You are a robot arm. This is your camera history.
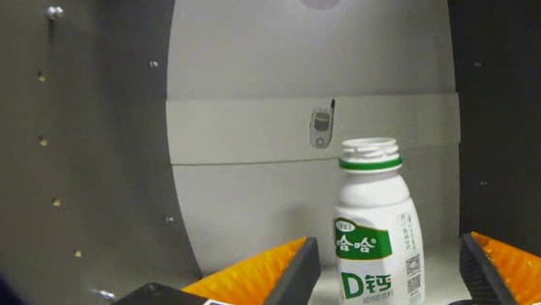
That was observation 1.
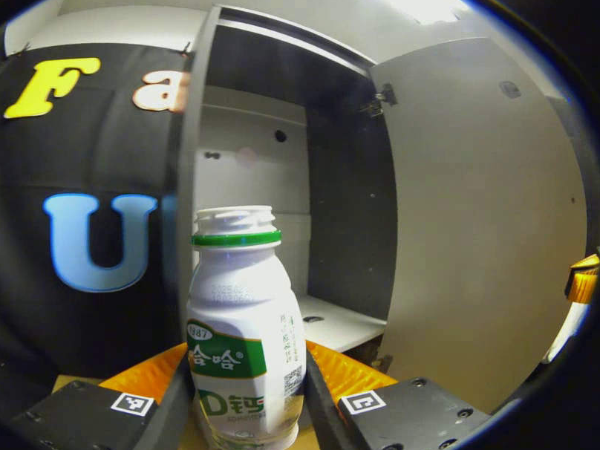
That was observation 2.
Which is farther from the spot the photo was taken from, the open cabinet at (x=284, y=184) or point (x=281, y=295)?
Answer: The open cabinet at (x=284, y=184).
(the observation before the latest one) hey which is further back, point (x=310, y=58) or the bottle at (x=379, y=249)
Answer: Point (x=310, y=58).
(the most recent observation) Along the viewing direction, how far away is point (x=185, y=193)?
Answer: About 175 mm.
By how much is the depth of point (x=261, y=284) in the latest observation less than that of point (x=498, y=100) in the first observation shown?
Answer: 171 mm.
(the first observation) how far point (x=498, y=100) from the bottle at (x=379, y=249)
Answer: About 238 mm.
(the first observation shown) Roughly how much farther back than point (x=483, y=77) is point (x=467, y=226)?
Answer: About 78 mm.
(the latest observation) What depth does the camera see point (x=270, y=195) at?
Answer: About 567 mm.
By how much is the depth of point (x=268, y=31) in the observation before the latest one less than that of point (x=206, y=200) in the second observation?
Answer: 154 mm.
